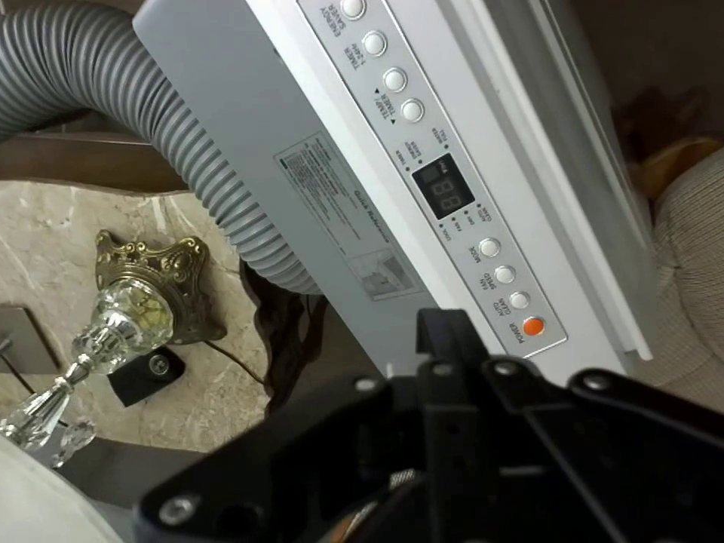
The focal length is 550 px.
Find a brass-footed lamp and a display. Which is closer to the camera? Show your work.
Brass-footed lamp: at (152, 304), depth ≈ 77.4 cm
Display: at (448, 194), depth ≈ 38.5 cm
Comparison: 38.5 < 77.4
Answer: display
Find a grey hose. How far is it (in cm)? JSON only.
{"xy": [56, 61], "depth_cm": 65.8}
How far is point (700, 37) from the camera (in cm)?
98.3
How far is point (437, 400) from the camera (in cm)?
11.1
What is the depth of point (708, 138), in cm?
73.3
